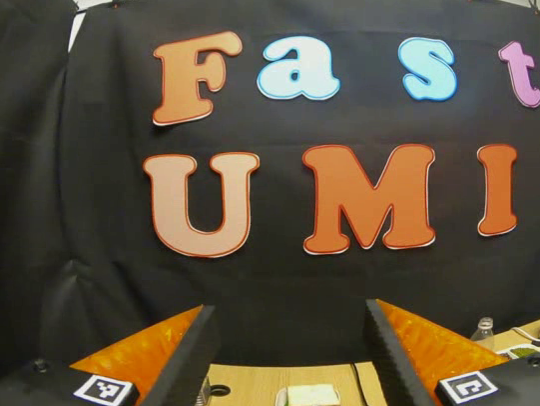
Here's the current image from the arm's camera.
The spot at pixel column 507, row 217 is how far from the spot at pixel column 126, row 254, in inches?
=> Estimated: 41.2 inches.
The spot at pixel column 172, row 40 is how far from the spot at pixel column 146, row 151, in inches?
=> Estimated: 15.7 inches.
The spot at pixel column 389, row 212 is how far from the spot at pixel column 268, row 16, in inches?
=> Estimated: 28.8 inches.
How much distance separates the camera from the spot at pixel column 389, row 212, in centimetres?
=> About 72.7 centimetres from the camera.
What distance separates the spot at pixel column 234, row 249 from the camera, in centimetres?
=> 76.0 centimetres.
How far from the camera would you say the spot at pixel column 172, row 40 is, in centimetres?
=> It's roughly 80.3 centimetres from the lens.
